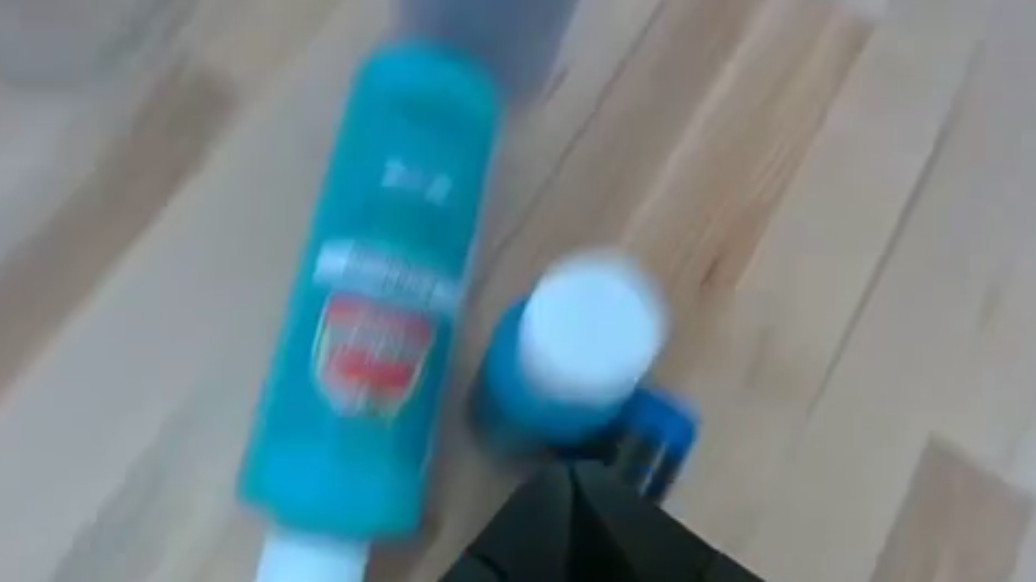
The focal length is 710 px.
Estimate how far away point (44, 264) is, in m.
0.219
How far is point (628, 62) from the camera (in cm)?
27.0
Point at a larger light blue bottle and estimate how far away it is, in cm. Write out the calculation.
Position in the image: (352, 394)
Opposite edges: (287, 323), (448, 356)
Size in pixels = sqrt((448 - 287)^2 + (356 - 323)^2) = 164 px
Physical size ≈ 4.3 cm
Distance from the camera = focal length * physical size / size in pixels = 710 * 4.3 / 164 = 18.6 cm
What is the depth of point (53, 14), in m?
0.239
